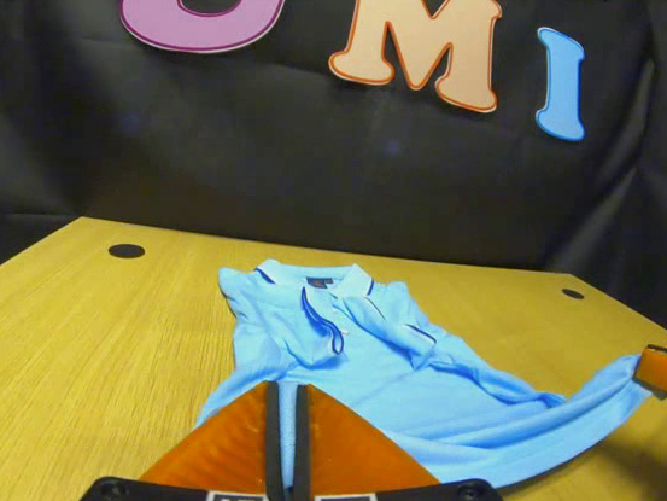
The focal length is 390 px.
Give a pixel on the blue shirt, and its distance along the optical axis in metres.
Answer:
(367, 357), 0.356 metres

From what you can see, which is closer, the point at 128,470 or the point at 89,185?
the point at 128,470

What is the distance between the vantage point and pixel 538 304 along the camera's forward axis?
1.920 ft

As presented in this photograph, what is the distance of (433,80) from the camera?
1.950 ft

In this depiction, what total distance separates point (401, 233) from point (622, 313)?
50.8 cm

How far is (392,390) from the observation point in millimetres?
313

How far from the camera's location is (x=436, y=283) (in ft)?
2.000

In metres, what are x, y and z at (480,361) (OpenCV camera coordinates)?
(0.148, 0.125, 0.351)

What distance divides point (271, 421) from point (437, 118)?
62.9cm

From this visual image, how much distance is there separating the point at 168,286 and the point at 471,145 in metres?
0.566

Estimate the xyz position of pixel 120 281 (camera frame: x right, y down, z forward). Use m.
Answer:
(-0.253, 0.045, 0.409)

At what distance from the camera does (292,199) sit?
62.6 centimetres

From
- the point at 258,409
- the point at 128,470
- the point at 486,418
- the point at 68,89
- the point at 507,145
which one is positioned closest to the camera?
the point at 258,409

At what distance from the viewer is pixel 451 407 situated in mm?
298

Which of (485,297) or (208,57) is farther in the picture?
(485,297)

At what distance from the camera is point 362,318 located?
41.2 centimetres

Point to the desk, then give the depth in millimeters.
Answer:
(5, 394), 186 millimeters

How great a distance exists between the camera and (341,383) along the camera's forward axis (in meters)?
0.314

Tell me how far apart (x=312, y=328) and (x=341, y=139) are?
14.49 inches
